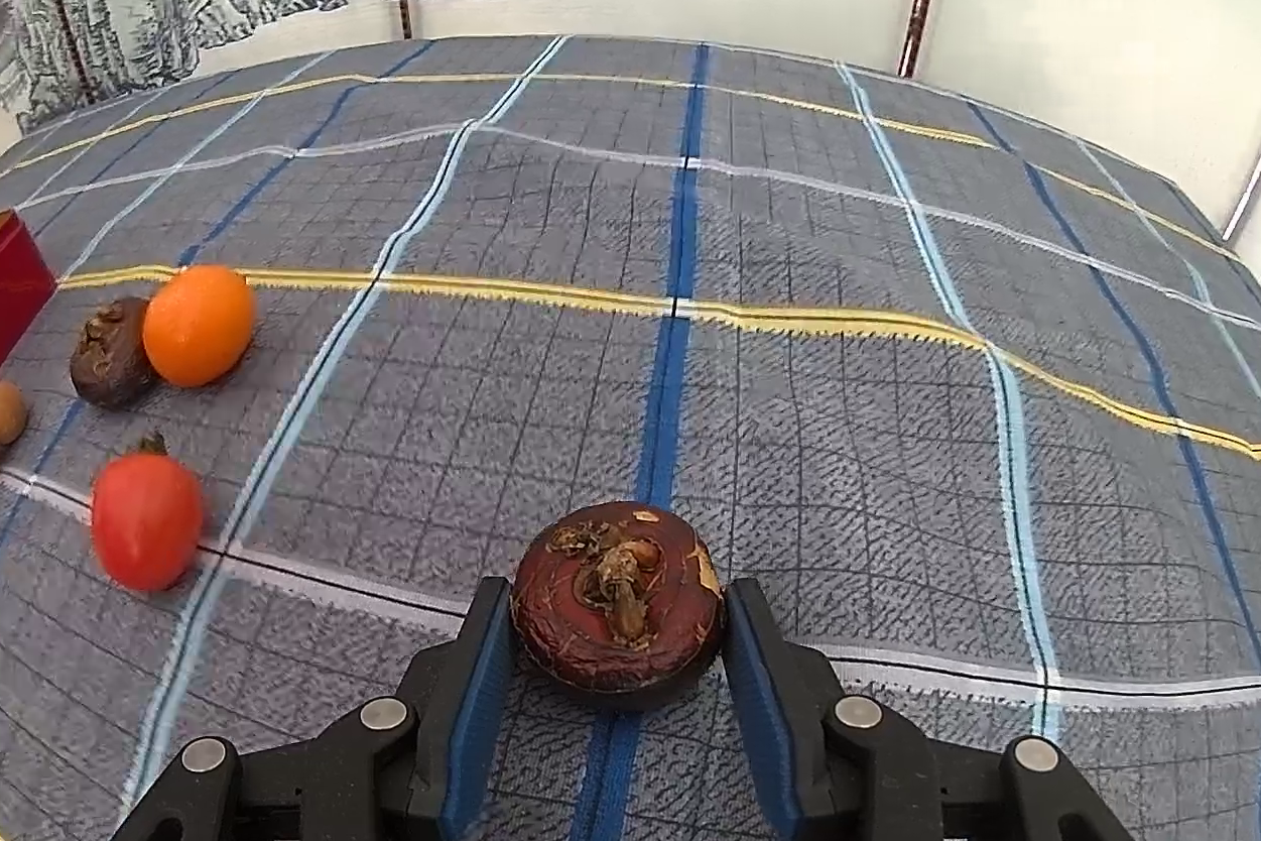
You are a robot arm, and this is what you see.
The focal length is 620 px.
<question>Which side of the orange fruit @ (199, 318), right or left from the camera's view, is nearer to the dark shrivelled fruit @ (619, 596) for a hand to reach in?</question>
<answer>right</answer>
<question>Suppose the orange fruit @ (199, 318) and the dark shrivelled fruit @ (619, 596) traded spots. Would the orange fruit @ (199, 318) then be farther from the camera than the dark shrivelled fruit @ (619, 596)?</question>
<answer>no</answer>
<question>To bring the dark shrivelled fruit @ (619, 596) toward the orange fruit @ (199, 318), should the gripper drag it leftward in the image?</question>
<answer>yes</answer>
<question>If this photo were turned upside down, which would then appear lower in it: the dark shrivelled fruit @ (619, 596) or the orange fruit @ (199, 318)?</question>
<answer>the orange fruit</answer>
